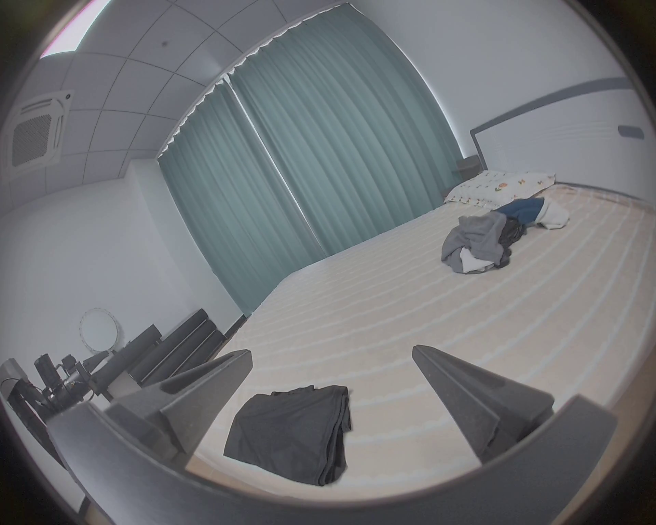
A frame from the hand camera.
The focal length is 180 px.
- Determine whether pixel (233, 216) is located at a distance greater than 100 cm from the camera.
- Yes.
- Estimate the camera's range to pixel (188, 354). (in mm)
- 1613 mm.
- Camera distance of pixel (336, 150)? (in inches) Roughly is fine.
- About 59 in from the camera.
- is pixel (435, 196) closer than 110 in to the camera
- Yes.
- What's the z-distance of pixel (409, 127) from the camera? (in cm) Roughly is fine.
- 129 cm or so.
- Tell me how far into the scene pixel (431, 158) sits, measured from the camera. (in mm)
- It's about 1372 mm away.
